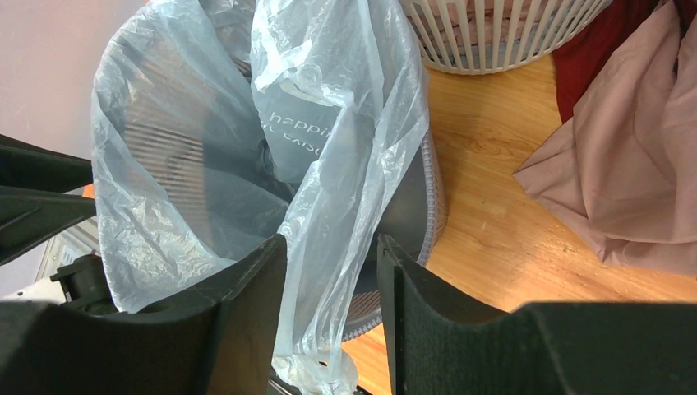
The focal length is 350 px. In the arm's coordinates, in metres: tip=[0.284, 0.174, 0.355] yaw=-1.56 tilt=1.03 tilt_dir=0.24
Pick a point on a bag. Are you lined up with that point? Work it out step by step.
Bag: pixel (329, 148)
Spot straight below the gripper: (357, 241)
Gap right in the image ≈ -0.012 m
Gap up in the image ≈ 0.046 m
Image right, in the arm's axes = (cos(yaw), sin(yaw)) = (cos(-1.56), sin(-1.56)) = (0.011, -1.000)
Image up, in the arm's axes = (-sin(yaw), cos(yaw)) = (1.000, 0.011)
Move = gap right × image right + gap up × image up = -0.012 × (0.011, -1.000) + 0.046 × (1.000, 0.011) = (0.046, 0.013) m
New position = tip + move = (0.284, 0.174) + (0.046, 0.013) = (0.330, 0.187) m
Length of the move = √(0.046² + 0.013²) = 0.048 m
Lined up (within 0.02 m)? 0.048 ≥ 0.02, so no
